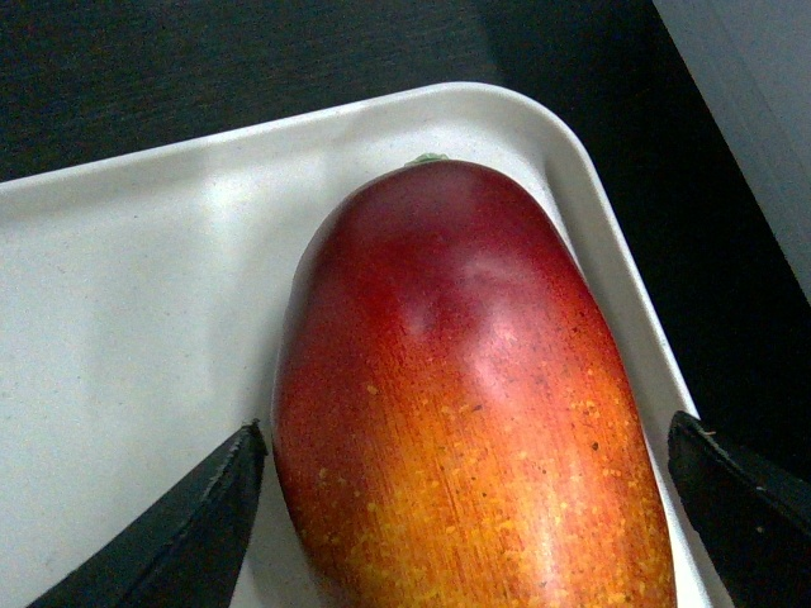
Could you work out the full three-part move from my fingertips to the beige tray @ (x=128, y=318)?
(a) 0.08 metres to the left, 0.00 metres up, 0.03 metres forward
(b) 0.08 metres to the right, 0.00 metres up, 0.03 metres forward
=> a
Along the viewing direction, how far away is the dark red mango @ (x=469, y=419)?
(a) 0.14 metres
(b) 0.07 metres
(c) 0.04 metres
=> b
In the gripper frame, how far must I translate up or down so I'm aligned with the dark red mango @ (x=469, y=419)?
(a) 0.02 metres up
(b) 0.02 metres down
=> a
